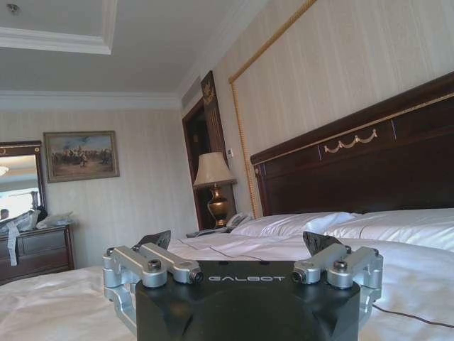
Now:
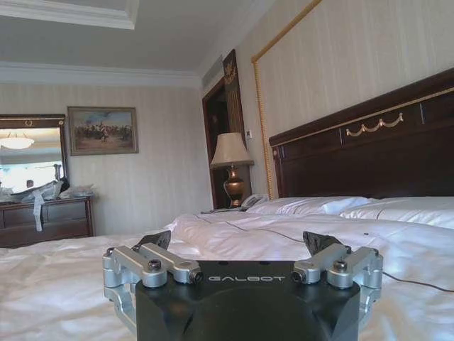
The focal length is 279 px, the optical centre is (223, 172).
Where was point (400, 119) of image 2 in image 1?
[374, 135]
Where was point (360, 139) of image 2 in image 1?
[337, 155]
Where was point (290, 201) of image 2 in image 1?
[275, 219]
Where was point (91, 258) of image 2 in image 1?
[70, 298]
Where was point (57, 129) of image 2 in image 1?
[33, 156]
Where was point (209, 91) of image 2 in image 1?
[189, 112]
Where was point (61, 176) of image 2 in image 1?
[38, 204]
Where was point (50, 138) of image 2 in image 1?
[25, 165]
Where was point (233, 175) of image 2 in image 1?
[217, 194]
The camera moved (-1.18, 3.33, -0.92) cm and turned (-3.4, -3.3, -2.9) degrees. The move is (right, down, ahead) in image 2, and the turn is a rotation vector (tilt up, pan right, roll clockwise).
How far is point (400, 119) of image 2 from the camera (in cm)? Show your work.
Same point in image 1: (374, 135)
Lens distortion: small
With the camera's turn undone = (374, 135) rotated by (3.4, 3.3, 2.9) degrees = (399, 125)
Shift in y = 125 − 119 = 6 px, too small to triangulate
Depth ≈ 133.1 cm
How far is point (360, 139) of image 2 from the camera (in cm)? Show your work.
Same point in image 1: (337, 155)
Lens distortion: small
With the camera's turn undone = (337, 155) rotated by (3.4, 3.3, 2.9) degrees = (358, 144)
Shift in y = 144 − 139 = 5 px, too small to triangulate
Depth ≈ 155.8 cm
